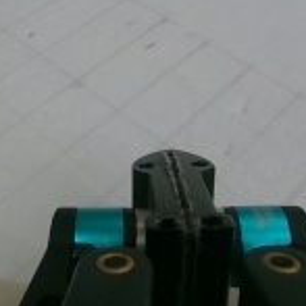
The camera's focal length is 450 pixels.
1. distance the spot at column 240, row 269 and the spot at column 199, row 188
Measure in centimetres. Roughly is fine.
Approx. 2 cm.
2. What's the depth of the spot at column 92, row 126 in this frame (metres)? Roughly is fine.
Approx. 0.14 m.
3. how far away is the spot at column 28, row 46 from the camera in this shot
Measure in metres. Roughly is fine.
Approx. 0.17 m.
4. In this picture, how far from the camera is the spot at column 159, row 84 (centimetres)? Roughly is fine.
Approx. 16 cm.
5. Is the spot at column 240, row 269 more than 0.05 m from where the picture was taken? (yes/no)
Yes.
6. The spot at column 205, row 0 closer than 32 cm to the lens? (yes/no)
Yes.
